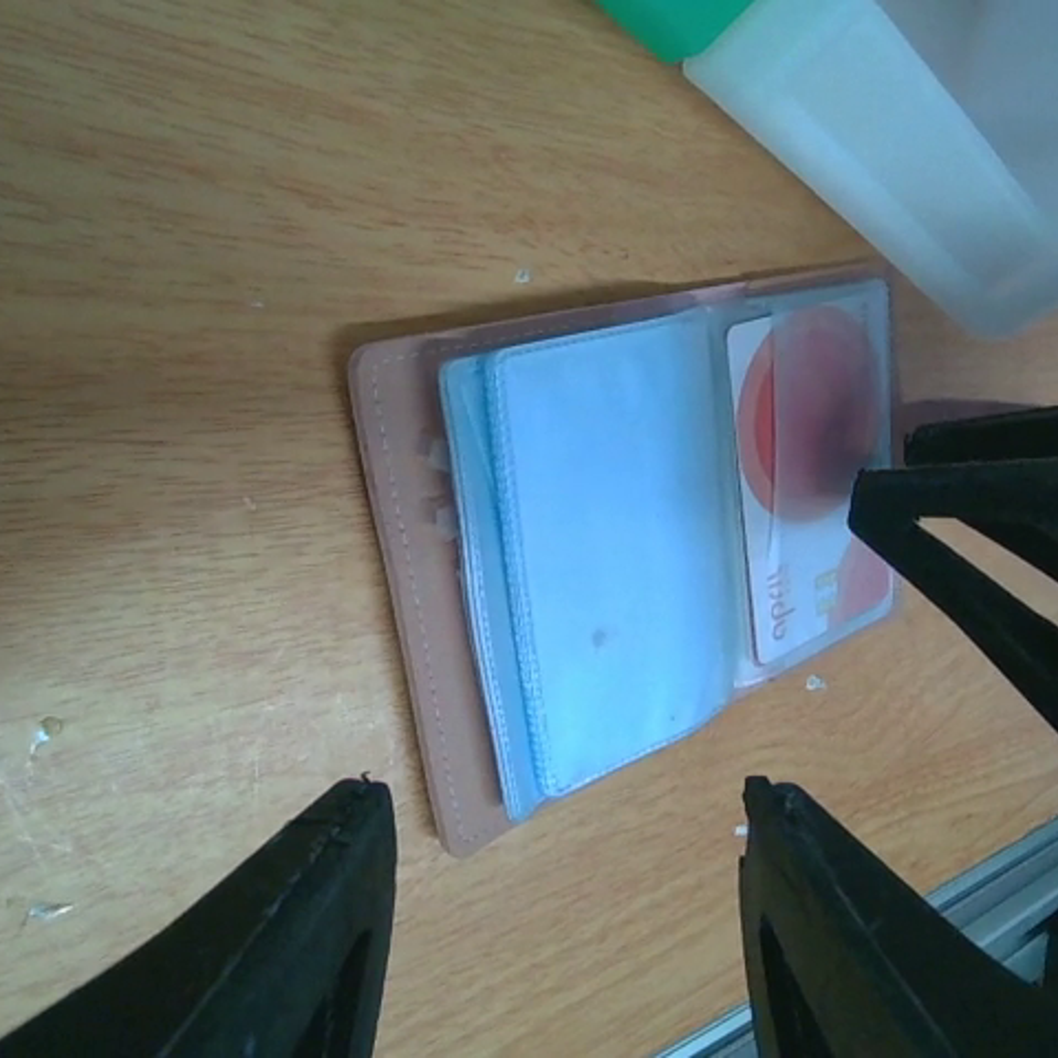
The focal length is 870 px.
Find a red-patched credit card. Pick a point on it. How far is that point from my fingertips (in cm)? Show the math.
Where the fingertips would meet: at (567, 828), depth ≈ 9.5 cm
Red-patched credit card: at (812, 384), depth ≈ 21.3 cm
Forward = object depth − fingertip depth = 21.3 − 9.5 = 11.8 cm
Right of the fingertips ≈ 6.1 cm
Down from the fingertips ≈ -6.8 cm
Distance = √(forward² + right² + down²) = √(11.8² + 6.1² + (-6.8)²) = 14.9 cm
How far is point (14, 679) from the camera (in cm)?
12.8
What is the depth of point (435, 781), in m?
0.17
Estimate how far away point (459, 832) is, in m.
0.18
